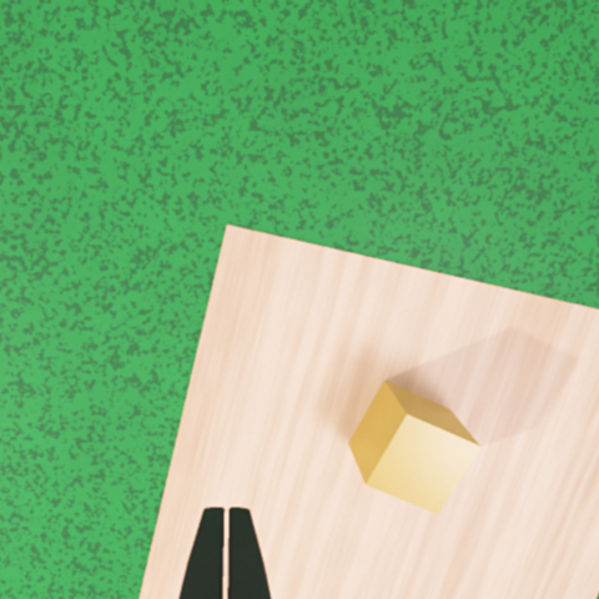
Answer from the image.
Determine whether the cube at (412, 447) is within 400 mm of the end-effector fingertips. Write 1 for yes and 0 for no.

1

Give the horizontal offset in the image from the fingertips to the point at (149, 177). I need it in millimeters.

left 47 mm

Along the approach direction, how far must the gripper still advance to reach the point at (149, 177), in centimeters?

26.4 cm

